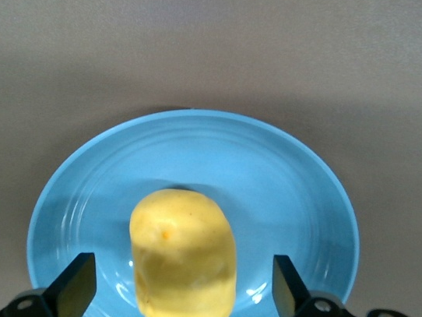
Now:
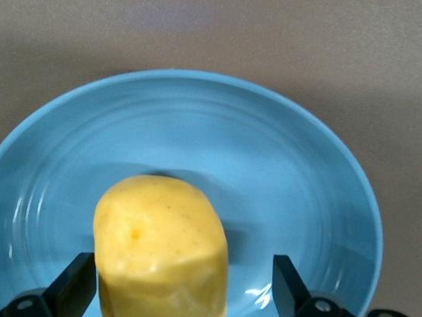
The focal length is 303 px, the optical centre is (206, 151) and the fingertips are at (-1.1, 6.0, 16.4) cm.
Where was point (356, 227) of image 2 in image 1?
[338, 226]
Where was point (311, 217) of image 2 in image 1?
[302, 219]
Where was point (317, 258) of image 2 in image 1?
[308, 253]
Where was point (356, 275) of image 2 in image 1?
[340, 266]
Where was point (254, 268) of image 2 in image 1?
[257, 261]
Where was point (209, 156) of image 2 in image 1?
[219, 173]
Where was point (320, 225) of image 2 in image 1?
[309, 225]
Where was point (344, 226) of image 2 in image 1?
[328, 226]
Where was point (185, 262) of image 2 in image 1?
[204, 255]
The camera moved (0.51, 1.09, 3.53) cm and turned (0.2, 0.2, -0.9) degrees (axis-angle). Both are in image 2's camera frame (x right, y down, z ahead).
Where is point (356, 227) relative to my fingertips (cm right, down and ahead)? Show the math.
Same point in image 1: (338, 226)
Lens distortion: small
With the camera's turn undone = (338, 226) rotated by (-0.2, -0.2, 0.9) degrees = (336, 229)
Disparity in x = 336 - 356 = -20 px
Pixels from centre = 336 - 206 = 130 px
Depth = (focal length * move right - pixels from centre * move ahead) / disparity = (303 * 0.51 - 130 * 3.53) / (-20) = (154.53 - 458.9) / (-20) = -304.37 / (-20) = 15.2 cm
Right of the camera = (x - centre x) * depth / focal length = (356 - 206) * 15.2 / 303 = 7.5 cm
Down from the camera = (y - centre y) * depth / focal length = (227 - 151) * 15.2 / 303 = 3.8 cm
Offset = (right, down, depth) - fingertips = (7.5, 3.8, 15.2) - (-1.1, 6.0, 16.4) = (8.6, -2.2, -1.2) cm
Is that point where the fingertips would close? no
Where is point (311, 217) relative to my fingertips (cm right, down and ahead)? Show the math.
Same point in image 1: (302, 219)
Lens distortion: small
With the camera's turn undone = (302, 219) rotated by (-0.2, -0.2, 0.9) degrees = (300, 222)
Disparity in x = 300 - 311 = -11 px
Pixels from centre = 300 - 206 = 94 px
Depth = (focal length * move right - pixels from centre * move ahead) / disparity = (303 * 0.51 - 94 * 3.53) / (-11) = (154.53 - 331.82) / (-11) = -177.29 / (-11) = 16.1 cm
Right of the camera = (x - centre x) * depth / focal length = (311 - 206) * 16.1 / 303 = 5.6 cm
Down from the camera = (y - centre y) * depth / focal length = (217 - 151) * 16.1 / 303 = 3.5 cm
Offset = (right, down, depth) - fingertips = (5.6, 3.5, 16.1) - (-1.1, 6.0, 16.4) = (6.7, -2.5, -0.3) cm
Is that point where the fingertips would close? no
